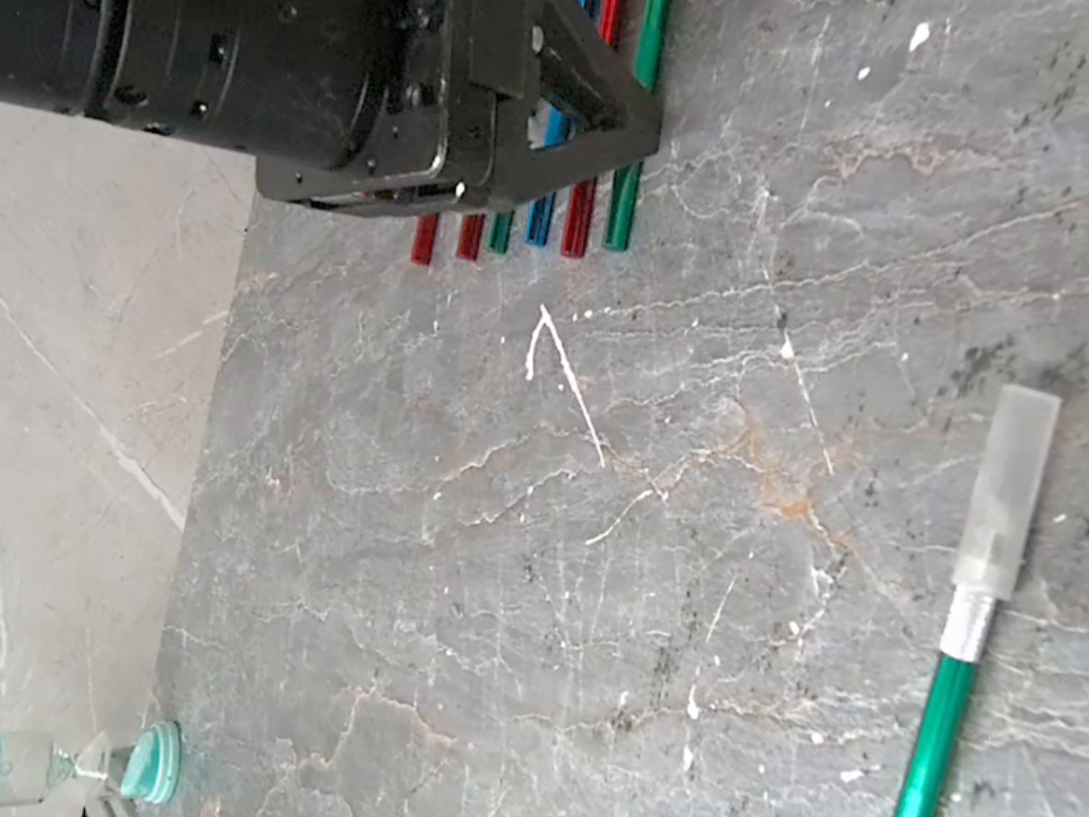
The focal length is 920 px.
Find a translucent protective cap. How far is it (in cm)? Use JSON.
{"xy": [1027, 412], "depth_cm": 18.6}
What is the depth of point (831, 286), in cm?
23.7
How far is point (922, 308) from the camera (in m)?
0.217
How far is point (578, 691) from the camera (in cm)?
28.6
